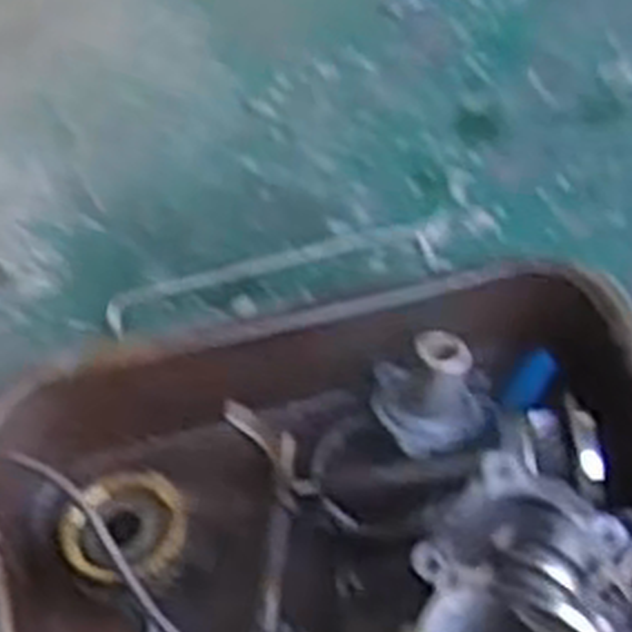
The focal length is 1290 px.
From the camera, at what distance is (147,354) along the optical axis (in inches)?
31.83

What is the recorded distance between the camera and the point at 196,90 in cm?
112.1

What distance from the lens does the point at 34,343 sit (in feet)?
3.226

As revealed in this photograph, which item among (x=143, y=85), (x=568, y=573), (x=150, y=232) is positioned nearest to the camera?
(x=568, y=573)

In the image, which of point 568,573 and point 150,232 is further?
point 150,232

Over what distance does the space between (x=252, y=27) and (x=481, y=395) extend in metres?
0.459

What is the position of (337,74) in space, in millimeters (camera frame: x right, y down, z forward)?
(18, -208, 1119)

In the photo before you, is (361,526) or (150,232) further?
(150,232)

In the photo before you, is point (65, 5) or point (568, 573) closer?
point (568, 573)

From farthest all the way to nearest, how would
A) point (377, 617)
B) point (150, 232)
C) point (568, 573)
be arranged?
point (150, 232) > point (377, 617) > point (568, 573)

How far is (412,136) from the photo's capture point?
1075 millimetres

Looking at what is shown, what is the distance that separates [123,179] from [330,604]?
42.3 cm

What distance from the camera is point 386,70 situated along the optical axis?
1.125 meters

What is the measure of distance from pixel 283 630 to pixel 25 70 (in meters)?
0.593

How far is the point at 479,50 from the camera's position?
113.1cm

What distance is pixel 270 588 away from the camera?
2.695 ft

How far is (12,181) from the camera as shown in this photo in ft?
3.523

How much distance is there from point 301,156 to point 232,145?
6.1 centimetres

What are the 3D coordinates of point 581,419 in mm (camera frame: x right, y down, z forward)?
(165, 64, 799)

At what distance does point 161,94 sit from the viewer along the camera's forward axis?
1.125 meters

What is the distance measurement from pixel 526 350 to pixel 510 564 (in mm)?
391

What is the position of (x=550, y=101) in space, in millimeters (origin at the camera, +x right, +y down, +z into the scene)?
(198, -181, 1095)

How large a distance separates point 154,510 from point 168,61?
0.483 meters
